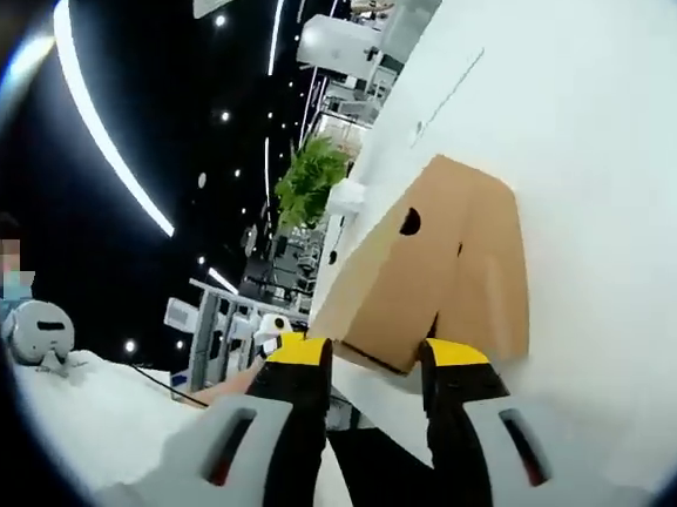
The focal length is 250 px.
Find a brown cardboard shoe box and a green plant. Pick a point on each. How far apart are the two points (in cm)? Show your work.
Brown cardboard shoe box: at (440, 263), depth ≈ 13.7 cm
Green plant: at (318, 167), depth ≈ 83.4 cm
Offset in the image plane ≈ 31.7 cm
Depth offset = 83.4 - 13.7 = 69.7 cm
Straight-line distance = √(offset in the image plane² + depth offset²) = √(31.7² + 69.7²) = 76.6 cm
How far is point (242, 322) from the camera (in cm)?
218.7
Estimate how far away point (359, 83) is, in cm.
512.8
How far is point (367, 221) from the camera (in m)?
0.787
